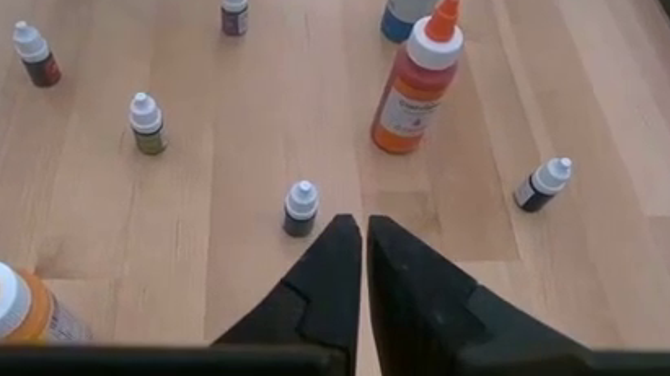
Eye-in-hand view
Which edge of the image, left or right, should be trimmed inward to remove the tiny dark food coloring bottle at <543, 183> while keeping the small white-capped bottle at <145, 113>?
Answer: Right
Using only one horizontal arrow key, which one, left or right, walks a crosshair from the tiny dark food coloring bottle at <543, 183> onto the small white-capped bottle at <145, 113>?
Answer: Left
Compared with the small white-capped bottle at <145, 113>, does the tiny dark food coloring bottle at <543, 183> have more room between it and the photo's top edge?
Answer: Yes
